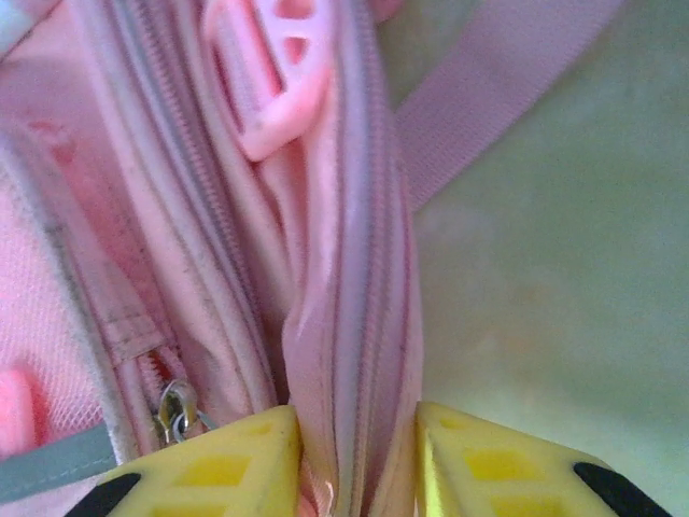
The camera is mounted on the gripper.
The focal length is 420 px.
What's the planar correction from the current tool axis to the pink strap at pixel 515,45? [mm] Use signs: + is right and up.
(39, 77)
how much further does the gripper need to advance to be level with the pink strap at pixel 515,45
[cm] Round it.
5
